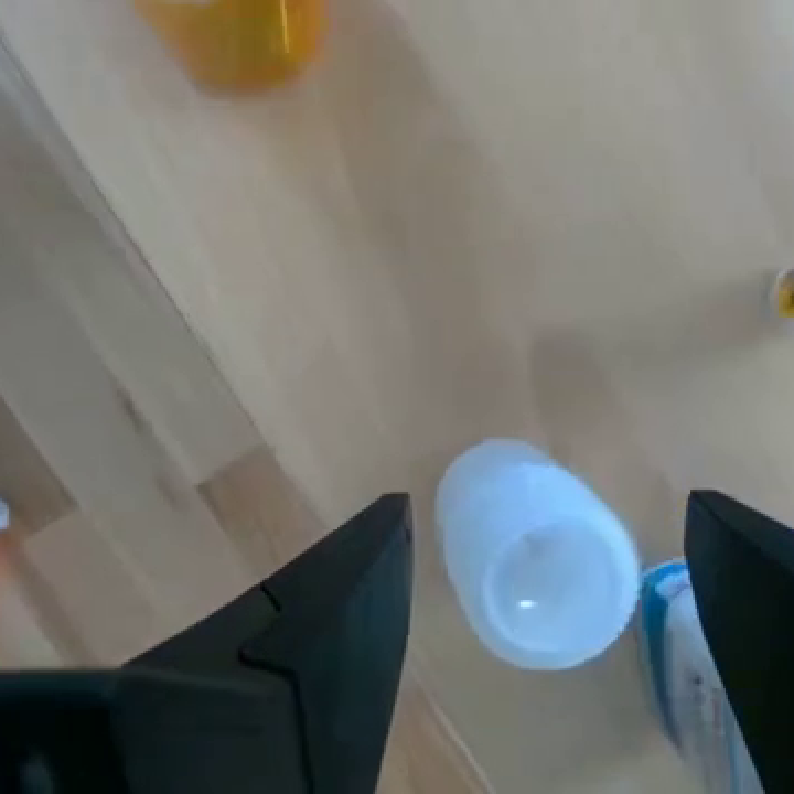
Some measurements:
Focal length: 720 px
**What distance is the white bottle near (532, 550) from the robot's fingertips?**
1.3 centimeters

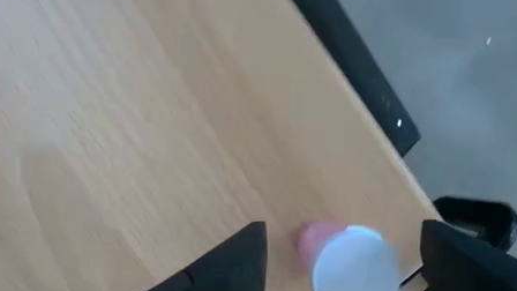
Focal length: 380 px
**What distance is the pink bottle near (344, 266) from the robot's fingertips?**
0.9 centimeters

